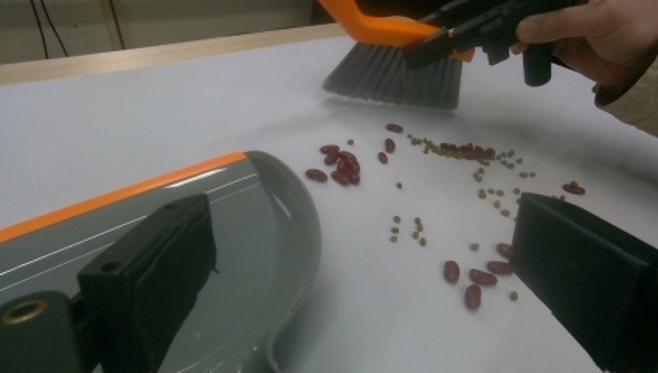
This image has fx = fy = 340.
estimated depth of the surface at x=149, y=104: 29.7 cm
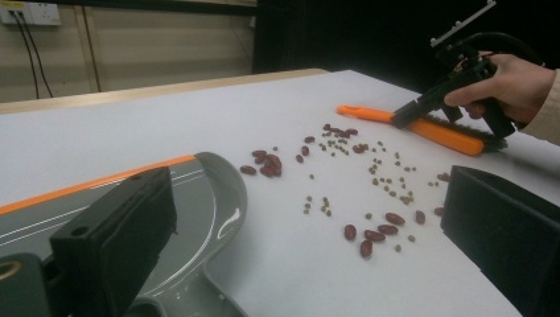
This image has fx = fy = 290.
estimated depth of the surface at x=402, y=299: 18.4 cm
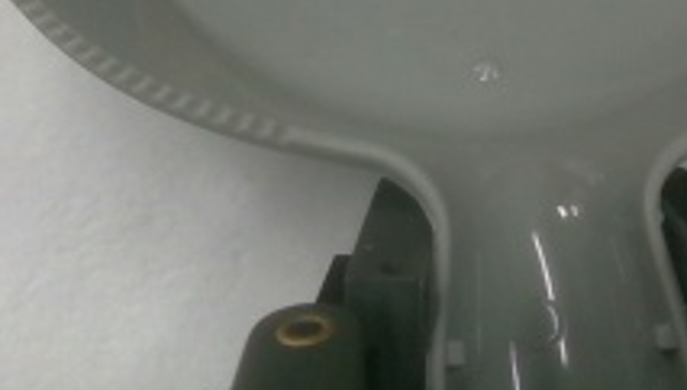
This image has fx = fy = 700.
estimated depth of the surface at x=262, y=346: 7.1 cm
